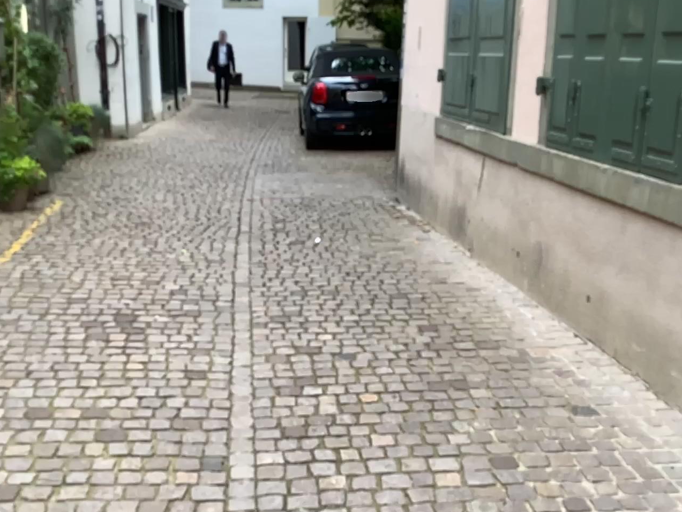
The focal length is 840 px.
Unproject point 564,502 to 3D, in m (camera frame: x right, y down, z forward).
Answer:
(0.72, 0.80, 2.72)

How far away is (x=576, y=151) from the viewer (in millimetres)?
4333

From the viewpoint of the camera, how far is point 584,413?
338cm

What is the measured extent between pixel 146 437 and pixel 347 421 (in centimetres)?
78

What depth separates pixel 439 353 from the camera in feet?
13.4

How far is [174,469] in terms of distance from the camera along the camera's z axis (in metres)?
2.92

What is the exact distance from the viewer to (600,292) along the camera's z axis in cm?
407

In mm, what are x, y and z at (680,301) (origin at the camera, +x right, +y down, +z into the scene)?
(1342, 180, 3381)

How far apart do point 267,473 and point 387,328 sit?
164 cm

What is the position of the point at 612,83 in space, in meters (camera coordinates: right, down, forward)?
(1.23, -0.77, 3.91)

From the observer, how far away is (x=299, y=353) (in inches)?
160

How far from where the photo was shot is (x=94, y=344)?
4108mm

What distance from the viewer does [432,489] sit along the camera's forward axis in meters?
2.80

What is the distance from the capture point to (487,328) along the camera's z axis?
175 inches
